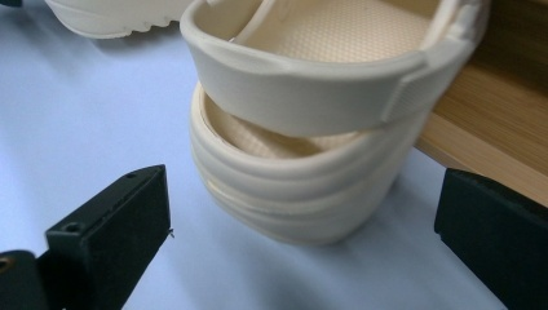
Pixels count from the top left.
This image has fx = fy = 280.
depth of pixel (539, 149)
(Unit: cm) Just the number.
14.3
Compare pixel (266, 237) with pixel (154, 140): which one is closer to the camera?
pixel (266, 237)
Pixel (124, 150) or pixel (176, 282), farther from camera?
pixel (124, 150)
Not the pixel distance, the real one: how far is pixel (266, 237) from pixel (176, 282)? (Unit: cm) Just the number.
4.8
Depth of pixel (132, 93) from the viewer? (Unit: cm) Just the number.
20.9
